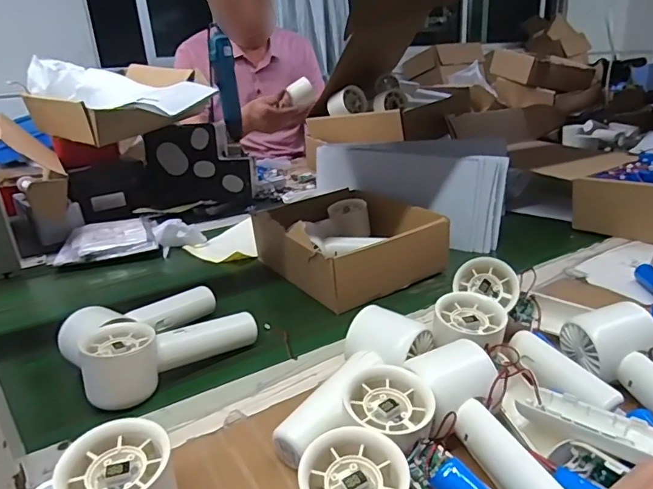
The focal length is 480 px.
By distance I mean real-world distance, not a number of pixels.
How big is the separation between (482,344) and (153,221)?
612 millimetres

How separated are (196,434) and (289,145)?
4.217 ft

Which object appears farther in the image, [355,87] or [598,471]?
[355,87]

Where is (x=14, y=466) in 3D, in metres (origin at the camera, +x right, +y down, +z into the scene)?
(-0.199, 0.142, 0.318)

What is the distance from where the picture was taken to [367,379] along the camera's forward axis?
31.8cm

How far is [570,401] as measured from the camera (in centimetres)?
31.7

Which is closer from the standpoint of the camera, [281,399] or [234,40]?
[281,399]

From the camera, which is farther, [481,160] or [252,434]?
[481,160]

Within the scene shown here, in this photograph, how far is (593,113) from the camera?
118.1cm

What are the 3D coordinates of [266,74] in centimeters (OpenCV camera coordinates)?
(-17.8, -50.7, 144.6)

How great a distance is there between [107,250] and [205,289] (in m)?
0.247

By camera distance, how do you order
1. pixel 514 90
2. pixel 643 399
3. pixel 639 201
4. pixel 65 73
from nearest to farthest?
pixel 643 399 < pixel 639 201 < pixel 65 73 < pixel 514 90

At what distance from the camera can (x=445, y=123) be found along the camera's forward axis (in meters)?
0.860

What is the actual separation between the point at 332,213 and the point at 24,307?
45.9cm

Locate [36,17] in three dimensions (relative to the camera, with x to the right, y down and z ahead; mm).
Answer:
(-1355, -1065, 2324)

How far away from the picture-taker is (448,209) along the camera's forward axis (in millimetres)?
663

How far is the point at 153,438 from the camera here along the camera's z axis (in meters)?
0.286

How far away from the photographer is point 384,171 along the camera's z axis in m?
0.696

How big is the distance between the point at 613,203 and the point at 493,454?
0.503 meters

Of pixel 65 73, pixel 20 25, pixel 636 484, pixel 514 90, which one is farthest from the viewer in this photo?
pixel 20 25

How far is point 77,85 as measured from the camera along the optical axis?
0.829 meters

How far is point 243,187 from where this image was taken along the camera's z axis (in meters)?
0.885

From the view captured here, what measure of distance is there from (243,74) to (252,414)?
122.9 centimetres
